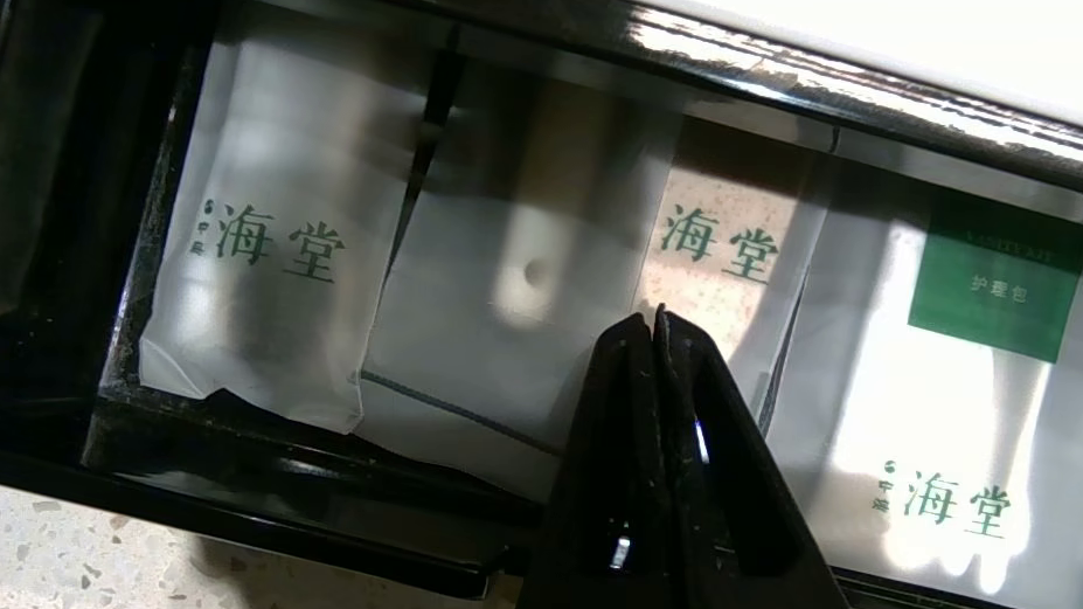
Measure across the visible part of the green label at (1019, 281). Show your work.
Real size ≈ 2.7 cm
Edges: (922, 256), (1072, 295)
Size in pixels = sqrt((1072 - 922)^2 + (295 - 256)^2) = 155 px
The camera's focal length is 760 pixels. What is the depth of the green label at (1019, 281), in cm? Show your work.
Depth = focal length * real size / size in pixels = 760 * 2.7 / 155 = 13.2 cm
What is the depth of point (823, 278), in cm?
13.4
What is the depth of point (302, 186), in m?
0.12
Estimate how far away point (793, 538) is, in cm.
8.5
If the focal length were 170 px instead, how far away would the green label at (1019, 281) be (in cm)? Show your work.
Depth = focal length * real size / size in pixels = 170 * 2.7 / 155 = 3.0 cm
